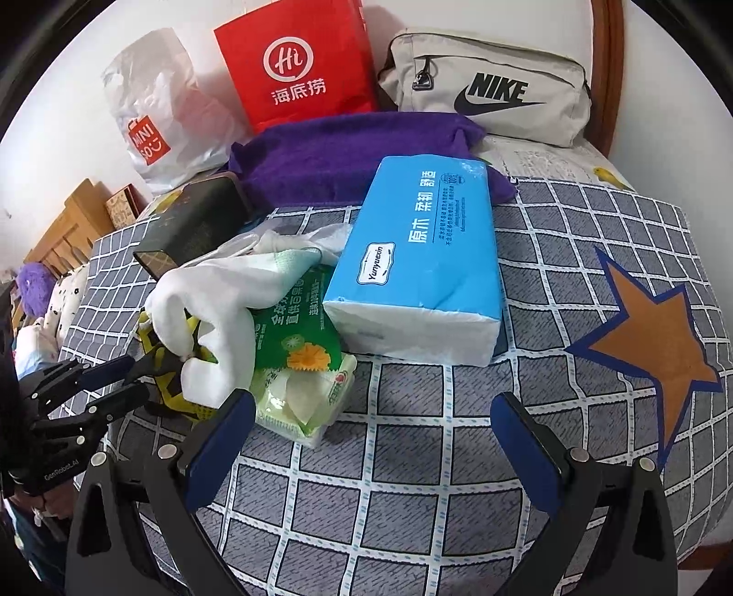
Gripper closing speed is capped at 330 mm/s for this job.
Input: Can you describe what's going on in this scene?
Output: Dark gripper jaws reach over a grey checked cloth holding a blue pack, a green packet, a white cloth item and a dark box. Several bags and a purple cloth sit behind them, and a brown star with a blue border is on the right. Another robotic gripper is visible at the left edge.
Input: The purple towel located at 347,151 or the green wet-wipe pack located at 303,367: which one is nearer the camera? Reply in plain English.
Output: The nearer to the camera, of the purple towel located at 347,151 and the green wet-wipe pack located at 303,367, is the green wet-wipe pack.
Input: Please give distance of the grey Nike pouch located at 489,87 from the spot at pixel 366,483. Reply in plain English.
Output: Measured point to point, the grey Nike pouch located at 489,87 and the spot at pixel 366,483 are 0.48 meters apart.
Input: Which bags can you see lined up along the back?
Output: A white bag, a red bag and a beige Nike bag
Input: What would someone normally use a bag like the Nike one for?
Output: It is used for carrying personal belongings while out and about.
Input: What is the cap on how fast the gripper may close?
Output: 330 mm/s
